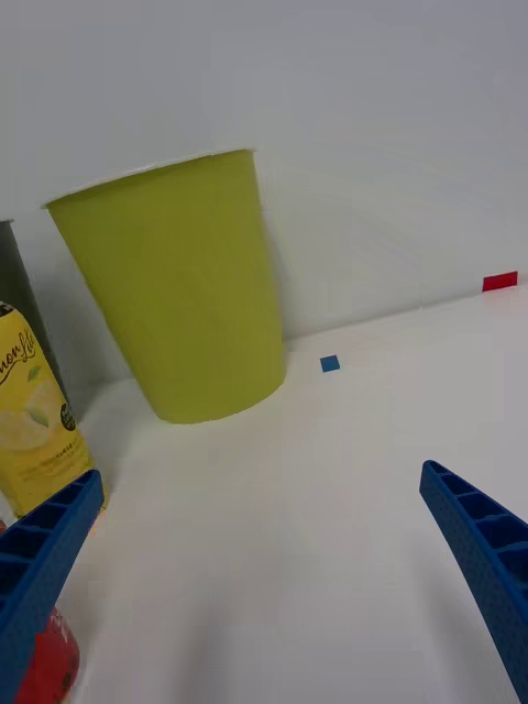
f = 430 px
What's the camera depth reading for point column 284, row 583 (centimeters)? Approx. 23 cm.
Is it more than 70 cm from the camera to point column 386, row 164? Reply YES or NO. NO.
What is the depth separation between point column 123, row 460 and point column 315, row 141, the farther of the two (centimeters)? Approx. 9 cm.
